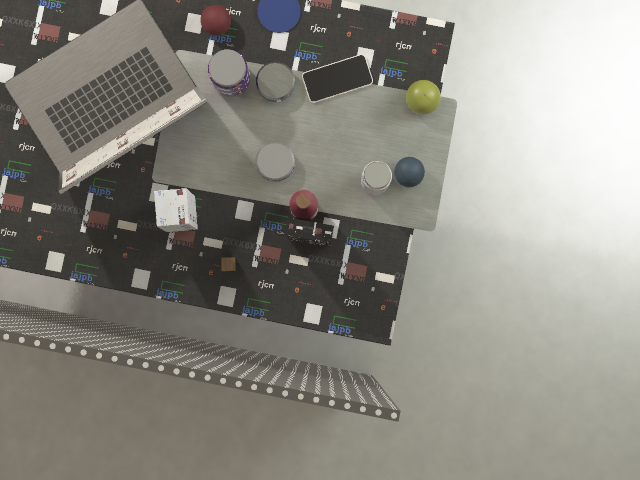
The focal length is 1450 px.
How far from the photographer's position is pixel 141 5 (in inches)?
126.14

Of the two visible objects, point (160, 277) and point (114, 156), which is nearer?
point (114, 156)

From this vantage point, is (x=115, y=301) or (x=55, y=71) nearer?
(x=55, y=71)

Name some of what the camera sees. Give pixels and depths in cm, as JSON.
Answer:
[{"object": "can", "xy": [275, 161], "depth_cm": 316.3}]

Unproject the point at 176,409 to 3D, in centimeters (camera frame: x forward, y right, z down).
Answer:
(404.1, -39.9, 47.1)

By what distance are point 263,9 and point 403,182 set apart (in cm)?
49.6

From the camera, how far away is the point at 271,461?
403.4cm

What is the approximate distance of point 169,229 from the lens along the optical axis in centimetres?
310.8

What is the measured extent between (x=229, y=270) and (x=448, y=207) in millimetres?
1078

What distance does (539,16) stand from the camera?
4.095 meters

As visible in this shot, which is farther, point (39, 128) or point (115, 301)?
point (115, 301)

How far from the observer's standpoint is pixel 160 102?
10.476 feet

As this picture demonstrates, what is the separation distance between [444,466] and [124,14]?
5.245 feet

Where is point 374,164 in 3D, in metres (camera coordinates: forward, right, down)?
(3.062, 0.115, -0.159)

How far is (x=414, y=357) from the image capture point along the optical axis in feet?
13.279

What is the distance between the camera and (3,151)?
126.02 inches

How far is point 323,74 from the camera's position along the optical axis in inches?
125.96

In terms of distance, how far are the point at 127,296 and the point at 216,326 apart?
26.2 centimetres
